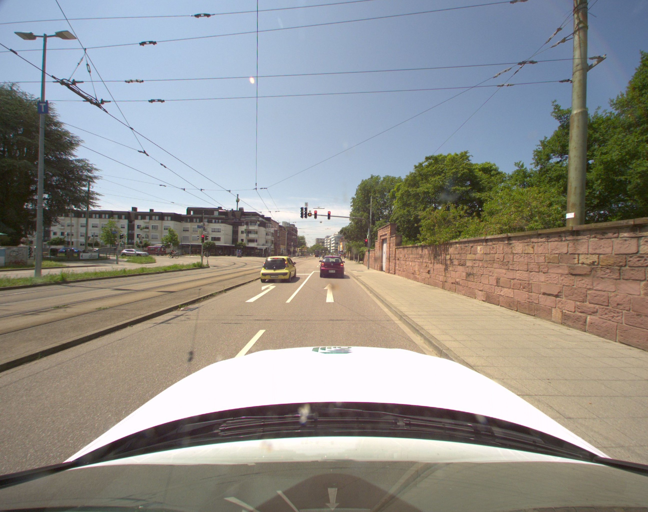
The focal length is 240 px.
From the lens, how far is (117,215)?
237 feet

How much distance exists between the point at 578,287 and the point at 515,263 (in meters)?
1.61

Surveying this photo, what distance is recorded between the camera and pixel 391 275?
16291 mm

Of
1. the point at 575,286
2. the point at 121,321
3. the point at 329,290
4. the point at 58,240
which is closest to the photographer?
the point at 575,286

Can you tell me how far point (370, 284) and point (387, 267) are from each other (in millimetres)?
8095

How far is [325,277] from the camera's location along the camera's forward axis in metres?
16.3

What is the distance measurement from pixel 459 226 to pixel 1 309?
14.1 m

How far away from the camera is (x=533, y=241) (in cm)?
557

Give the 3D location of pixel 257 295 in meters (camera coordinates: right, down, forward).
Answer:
(-2.68, 1.52, 9.09)

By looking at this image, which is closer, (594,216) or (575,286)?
(575,286)

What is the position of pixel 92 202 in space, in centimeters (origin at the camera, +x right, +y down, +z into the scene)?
(-2977, -647, 3054)

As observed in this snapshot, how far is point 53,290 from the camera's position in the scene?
8.93 m

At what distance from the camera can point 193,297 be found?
832cm

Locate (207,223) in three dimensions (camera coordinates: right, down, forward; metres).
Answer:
(-37.64, -9.40, 75.19)

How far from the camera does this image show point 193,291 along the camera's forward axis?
9.31 metres

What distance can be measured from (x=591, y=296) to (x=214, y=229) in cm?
8262

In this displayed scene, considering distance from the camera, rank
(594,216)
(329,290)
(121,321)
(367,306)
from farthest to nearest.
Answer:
1. (594,216)
2. (329,290)
3. (367,306)
4. (121,321)

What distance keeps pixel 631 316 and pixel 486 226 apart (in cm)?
631

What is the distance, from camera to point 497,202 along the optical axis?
940cm

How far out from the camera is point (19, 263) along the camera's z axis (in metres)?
17.7

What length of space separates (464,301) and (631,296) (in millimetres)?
3622

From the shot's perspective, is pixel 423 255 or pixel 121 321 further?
pixel 423 255

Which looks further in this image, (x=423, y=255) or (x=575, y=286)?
(x=423, y=255)
